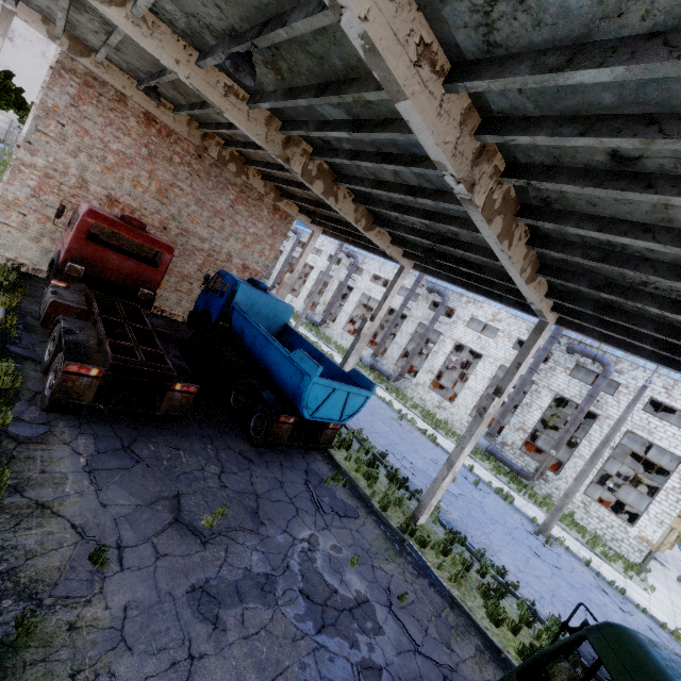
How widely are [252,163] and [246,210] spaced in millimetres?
2739

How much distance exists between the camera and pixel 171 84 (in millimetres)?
10672

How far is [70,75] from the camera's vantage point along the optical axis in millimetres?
11617

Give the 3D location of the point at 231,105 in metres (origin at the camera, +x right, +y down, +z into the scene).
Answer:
(-2.61, -5.61, 8.14)

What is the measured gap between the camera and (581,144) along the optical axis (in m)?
4.04

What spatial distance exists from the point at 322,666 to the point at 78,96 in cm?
1763

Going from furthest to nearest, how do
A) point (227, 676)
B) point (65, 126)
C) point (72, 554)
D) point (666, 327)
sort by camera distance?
point (65, 126) → point (666, 327) → point (72, 554) → point (227, 676)

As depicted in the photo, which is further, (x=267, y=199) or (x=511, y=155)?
(x=267, y=199)

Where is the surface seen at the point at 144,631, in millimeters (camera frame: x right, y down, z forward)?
(-2640, 3913, 4578)

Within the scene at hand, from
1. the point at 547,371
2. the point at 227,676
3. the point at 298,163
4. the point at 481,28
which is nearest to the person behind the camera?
the point at 481,28

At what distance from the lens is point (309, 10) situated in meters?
4.26

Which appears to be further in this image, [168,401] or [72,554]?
[168,401]

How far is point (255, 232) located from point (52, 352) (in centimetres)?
1185

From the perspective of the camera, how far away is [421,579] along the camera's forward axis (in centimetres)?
856

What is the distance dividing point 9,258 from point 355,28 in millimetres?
15518

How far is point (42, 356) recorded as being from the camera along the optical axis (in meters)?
8.74

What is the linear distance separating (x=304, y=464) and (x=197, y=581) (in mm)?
5410

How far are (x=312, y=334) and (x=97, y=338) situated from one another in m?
29.0

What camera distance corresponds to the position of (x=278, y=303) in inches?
567

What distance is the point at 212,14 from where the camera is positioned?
576 cm

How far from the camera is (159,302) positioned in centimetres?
1652

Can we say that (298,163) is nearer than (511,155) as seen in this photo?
No

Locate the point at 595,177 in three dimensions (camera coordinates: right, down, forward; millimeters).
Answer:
(3567, -2286, 4766)
